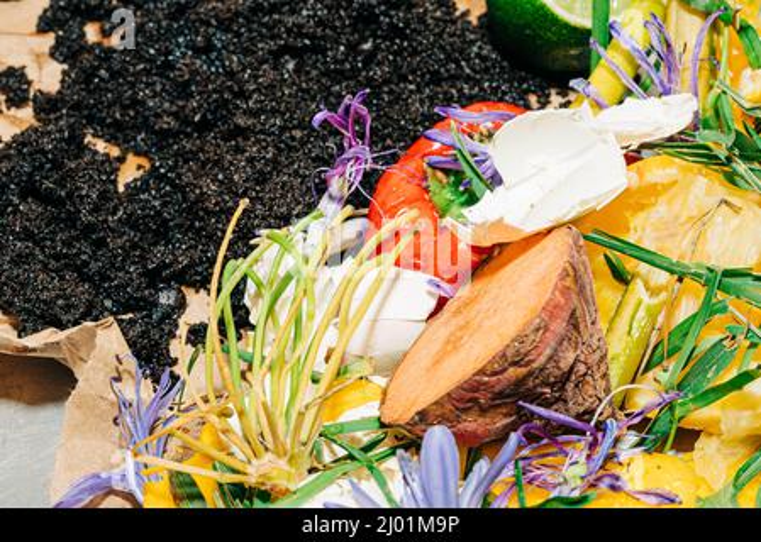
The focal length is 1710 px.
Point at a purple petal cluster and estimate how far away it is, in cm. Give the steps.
Pixel: (580, 456)
Opposite edges: (505, 468), (644, 449)
Size in pixels = √((644 - 505)² + (468 - 449)²) = 140 px
Physical size ≈ 4.3 cm
Distance from the camera = focal length · physical size / size in pixels = 1710 · 4.3 / 140 = 52.5 cm
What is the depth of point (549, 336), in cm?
50.5
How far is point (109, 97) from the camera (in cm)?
61.6
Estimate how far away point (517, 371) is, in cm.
50.6
